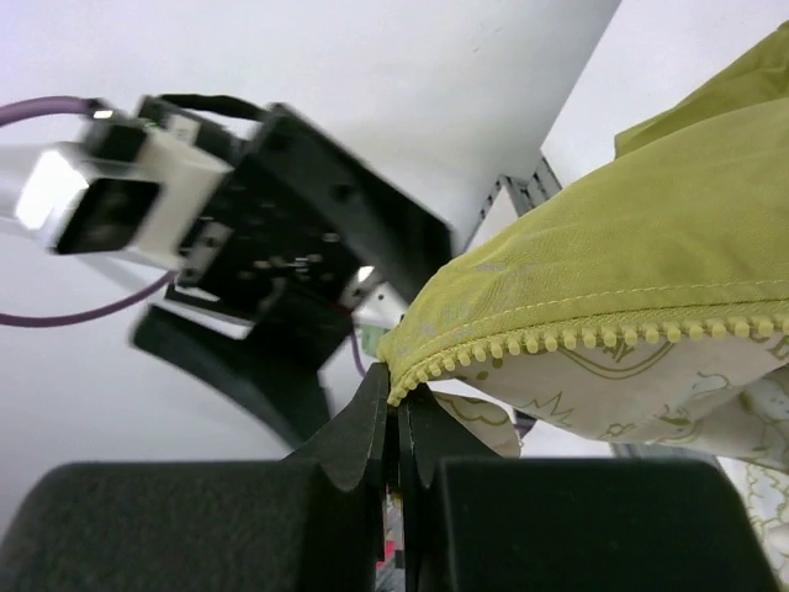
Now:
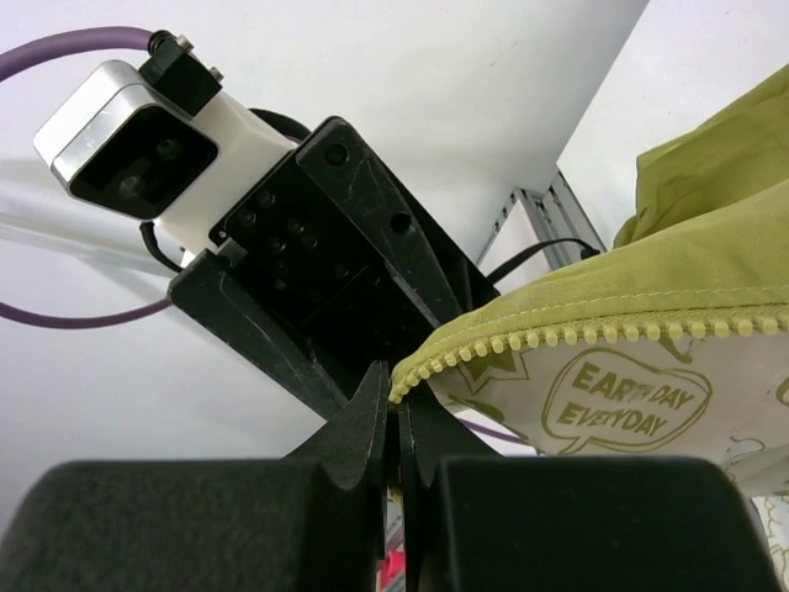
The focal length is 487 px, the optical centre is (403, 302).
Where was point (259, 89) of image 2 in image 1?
[241, 73]
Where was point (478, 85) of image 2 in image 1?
[462, 70]
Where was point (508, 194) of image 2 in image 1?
[494, 181]
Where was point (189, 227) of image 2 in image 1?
moved
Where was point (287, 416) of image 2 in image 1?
hidden
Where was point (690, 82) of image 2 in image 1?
[670, 62]
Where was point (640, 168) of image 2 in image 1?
[617, 147]
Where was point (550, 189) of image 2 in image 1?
[534, 175]
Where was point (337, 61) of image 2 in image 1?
[319, 45]
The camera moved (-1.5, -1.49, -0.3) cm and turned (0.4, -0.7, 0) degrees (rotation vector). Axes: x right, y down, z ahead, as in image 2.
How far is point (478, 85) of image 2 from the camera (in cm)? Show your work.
Match in image 1: (462, 70)
Lens distortion: small
With the camera's turn undone = (462, 70) rotated by (-0.4, 0.7, 0) degrees = (468, 74)
Disparity in y = 74 − 85 = -11 px
Pixels from centre = 74 − 302 = -228 px
Depth = (focal length × move down − pixels from centre × move ahead) / disparity = (487 × (-1.49) − (-228) × (-0.3)) / (-11) = (-725.63 − 68.4) / (-11) = -794.03 / (-11) = 72.2 cm
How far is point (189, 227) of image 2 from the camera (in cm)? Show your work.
Match in image 1: it moved, so can't triangulate
Estimated depth ≈ 18.6 cm
